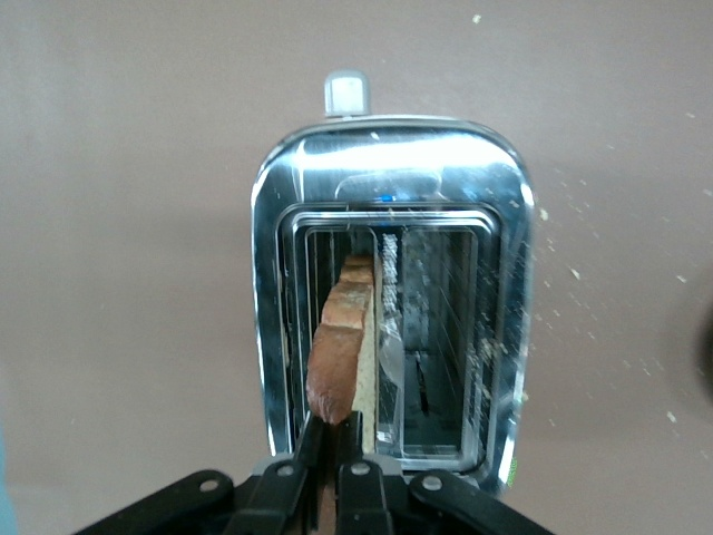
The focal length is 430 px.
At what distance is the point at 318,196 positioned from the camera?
217 millimetres

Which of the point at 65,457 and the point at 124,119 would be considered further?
the point at 65,457

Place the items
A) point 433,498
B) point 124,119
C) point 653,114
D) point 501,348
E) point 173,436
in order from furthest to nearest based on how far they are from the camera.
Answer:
point 173,436, point 124,119, point 653,114, point 501,348, point 433,498

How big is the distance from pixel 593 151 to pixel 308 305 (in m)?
0.298

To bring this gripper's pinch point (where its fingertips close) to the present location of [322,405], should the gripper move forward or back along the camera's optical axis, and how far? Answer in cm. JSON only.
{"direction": "back", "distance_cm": 1.9}

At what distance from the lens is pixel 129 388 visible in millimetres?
459

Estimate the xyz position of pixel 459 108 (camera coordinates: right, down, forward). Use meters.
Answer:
(0.086, -0.142, 0.372)

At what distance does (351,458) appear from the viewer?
12.5 centimetres

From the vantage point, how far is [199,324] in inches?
17.15

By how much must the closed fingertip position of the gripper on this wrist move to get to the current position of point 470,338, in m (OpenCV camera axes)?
(0.071, -0.026, 0.072)

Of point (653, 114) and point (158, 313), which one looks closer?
point (653, 114)

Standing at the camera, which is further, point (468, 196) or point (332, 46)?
point (332, 46)

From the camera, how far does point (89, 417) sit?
472 mm

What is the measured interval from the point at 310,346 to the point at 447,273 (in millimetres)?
89

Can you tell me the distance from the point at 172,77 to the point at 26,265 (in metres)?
0.243

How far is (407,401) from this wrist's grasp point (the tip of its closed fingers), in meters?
0.120

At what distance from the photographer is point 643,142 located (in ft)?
1.215

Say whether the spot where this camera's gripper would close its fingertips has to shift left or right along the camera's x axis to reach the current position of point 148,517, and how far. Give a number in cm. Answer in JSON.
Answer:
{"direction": "left", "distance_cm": 3.7}

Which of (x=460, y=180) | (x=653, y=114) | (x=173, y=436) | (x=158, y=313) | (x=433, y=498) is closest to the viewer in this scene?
(x=433, y=498)

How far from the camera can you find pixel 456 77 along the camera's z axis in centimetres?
36.6

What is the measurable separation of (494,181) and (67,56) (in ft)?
1.289

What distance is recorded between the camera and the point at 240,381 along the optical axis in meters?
0.449

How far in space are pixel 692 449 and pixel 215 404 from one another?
1.629ft

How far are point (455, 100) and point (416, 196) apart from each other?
0.199m

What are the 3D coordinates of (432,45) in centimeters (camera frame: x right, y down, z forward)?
(6.1, -19.1, 36.1)

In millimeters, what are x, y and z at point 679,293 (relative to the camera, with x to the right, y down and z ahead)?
(299, 20, 401)

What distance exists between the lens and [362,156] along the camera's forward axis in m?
0.211
